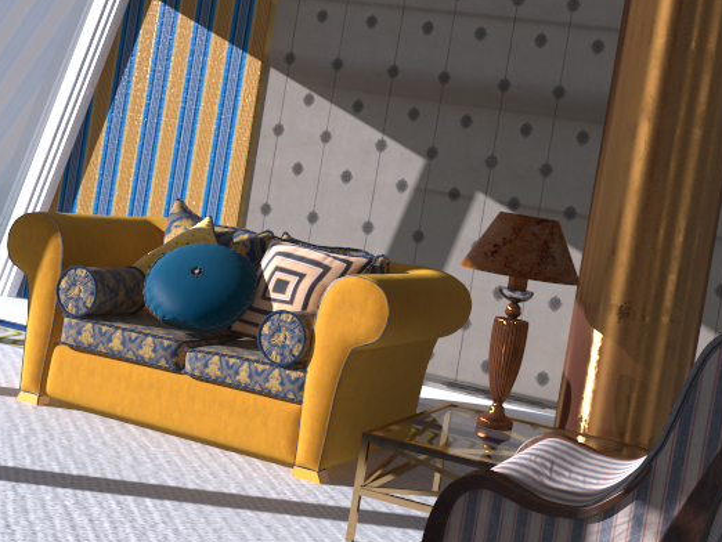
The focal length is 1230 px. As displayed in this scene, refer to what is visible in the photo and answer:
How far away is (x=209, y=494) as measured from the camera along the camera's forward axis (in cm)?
438

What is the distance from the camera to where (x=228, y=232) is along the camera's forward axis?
5602mm

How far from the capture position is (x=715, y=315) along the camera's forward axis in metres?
6.29

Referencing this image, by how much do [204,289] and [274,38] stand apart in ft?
8.51

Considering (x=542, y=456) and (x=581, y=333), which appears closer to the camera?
(x=542, y=456)

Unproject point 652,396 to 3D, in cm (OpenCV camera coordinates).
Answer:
(110, 47, 467)

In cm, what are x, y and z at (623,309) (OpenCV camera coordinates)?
(99, 14, 467)

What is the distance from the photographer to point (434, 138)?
22.5 ft

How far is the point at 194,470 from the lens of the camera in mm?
4661

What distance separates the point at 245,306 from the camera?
511 cm

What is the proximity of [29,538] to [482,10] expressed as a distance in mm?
4166

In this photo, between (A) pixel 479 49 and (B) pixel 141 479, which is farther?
(A) pixel 479 49

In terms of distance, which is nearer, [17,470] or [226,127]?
[17,470]

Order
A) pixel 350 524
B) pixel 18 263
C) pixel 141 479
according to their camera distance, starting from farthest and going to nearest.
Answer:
pixel 18 263 > pixel 141 479 > pixel 350 524

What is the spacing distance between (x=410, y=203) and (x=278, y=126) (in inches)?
37.3

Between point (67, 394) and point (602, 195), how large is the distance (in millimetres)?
2385

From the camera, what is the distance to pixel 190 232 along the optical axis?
5.46 m

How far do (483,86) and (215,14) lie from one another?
175cm

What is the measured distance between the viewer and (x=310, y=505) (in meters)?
4.45

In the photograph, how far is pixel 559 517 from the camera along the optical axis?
299 centimetres

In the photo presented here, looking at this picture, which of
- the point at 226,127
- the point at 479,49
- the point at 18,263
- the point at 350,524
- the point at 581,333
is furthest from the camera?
the point at 226,127

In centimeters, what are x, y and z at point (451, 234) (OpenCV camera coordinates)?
(50, -21, 681)

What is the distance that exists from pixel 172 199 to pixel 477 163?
193cm
